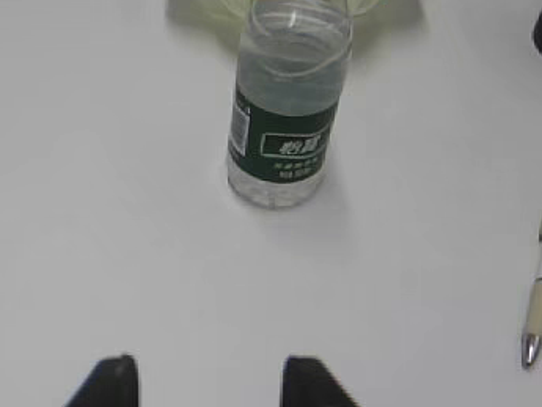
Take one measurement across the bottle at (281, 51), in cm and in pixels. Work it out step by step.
Physical span ≈ 5.3 cm
Endpoints: (241, 43), (345, 66)
Span in pixels = √((345 − 241)² + (66 − 43)²) = 107 px
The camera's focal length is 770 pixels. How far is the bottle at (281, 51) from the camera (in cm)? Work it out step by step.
Depth = focal length × physical span ÷ span in pixels = 770 × 5.3 ÷ 107 = 38.1 cm
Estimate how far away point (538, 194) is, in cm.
46.8
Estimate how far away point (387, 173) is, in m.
0.476
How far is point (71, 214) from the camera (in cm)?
44.8
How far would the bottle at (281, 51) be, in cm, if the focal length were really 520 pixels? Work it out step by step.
Depth = focal length × physical span ÷ span in pixels = 520 × 5.3 ÷ 107 = 25.8 cm
